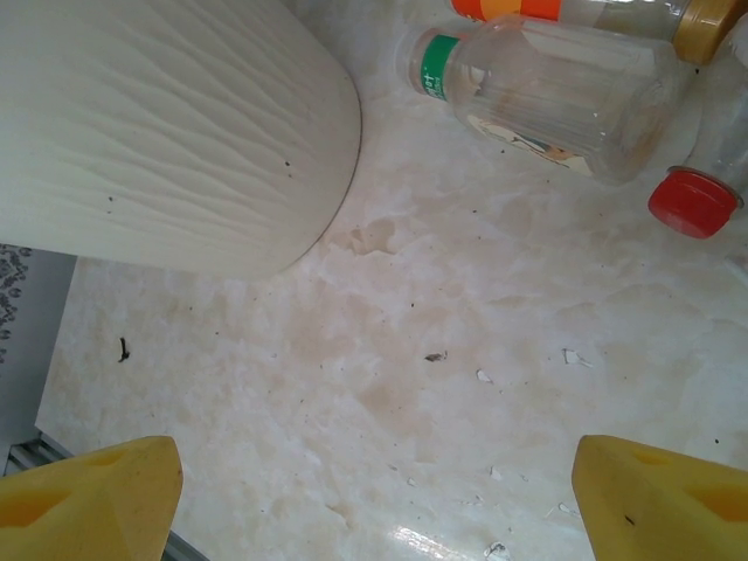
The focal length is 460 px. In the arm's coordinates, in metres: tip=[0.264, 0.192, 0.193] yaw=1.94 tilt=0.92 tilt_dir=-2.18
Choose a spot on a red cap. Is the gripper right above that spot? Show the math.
Red cap: at (692, 201)
Spot straight below the gripper: (583, 428)
Gap right in the picture ≈ 0.064 m
Gap up in the picture ≈ 0.092 m
Picture right, in the arm's axes = (cos(yaw), sin(yaw)) = (cos(1.94), sin(1.94)) = (-0.361, 0.933)
Picture up, in the arm's axes = (-sin(yaw), cos(yaw)) = (-0.933, -0.361)
Move = gap right × picture right + gap up × picture up = 0.064 × (-0.361, 0.933) + 0.092 × (-0.933, -0.361) = (-0.109, 0.027) m
New position = tip + move = (0.264, 0.192) + (-0.109, 0.027) = (0.155, 0.219) m
Distance to move = √((-0.109)² + 0.027²) = 0.112 m
Lined up (within 0.02 m)? 0.112 ≥ 0.02, so no
